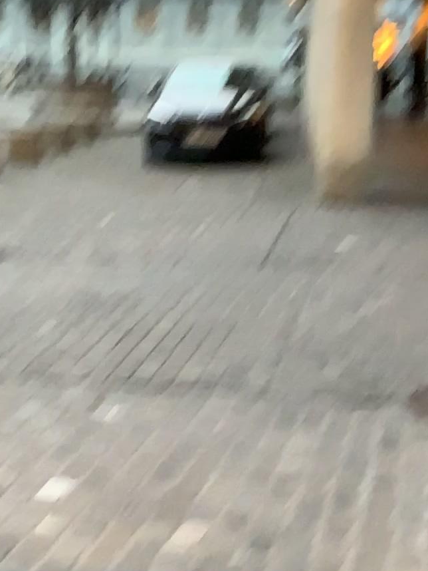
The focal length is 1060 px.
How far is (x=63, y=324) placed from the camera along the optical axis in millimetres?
4848

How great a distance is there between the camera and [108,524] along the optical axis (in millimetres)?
3113

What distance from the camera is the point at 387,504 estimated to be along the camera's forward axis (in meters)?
3.30

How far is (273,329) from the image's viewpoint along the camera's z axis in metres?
4.85

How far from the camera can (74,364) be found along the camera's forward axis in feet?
14.7

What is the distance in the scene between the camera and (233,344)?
469 cm

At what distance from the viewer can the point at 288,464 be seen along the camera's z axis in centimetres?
359

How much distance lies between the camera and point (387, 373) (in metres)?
4.44
